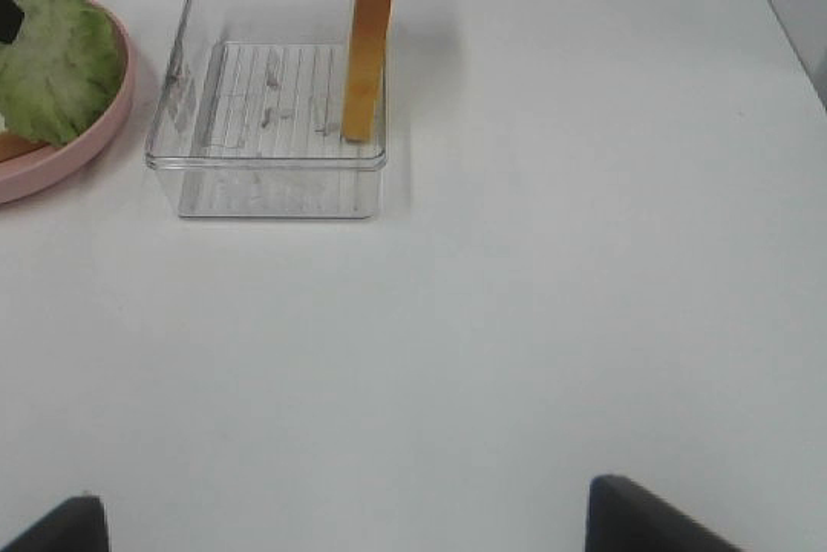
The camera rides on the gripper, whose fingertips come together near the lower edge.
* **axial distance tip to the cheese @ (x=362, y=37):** 13.9 inches
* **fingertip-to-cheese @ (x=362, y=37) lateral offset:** 0.8 inches right
